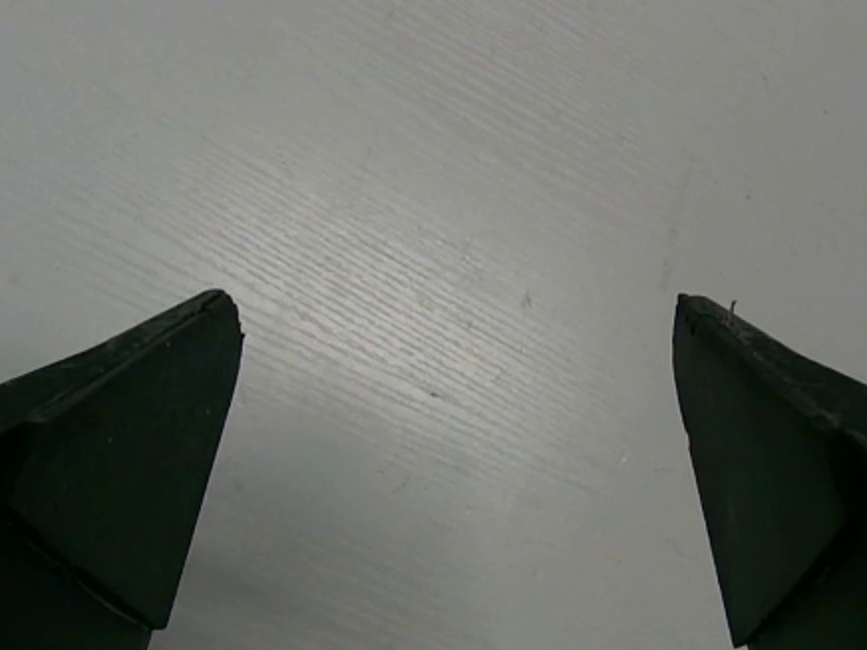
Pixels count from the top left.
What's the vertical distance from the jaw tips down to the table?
Approximately 0.141 m

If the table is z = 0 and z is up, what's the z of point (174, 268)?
Approximately 0.000 m

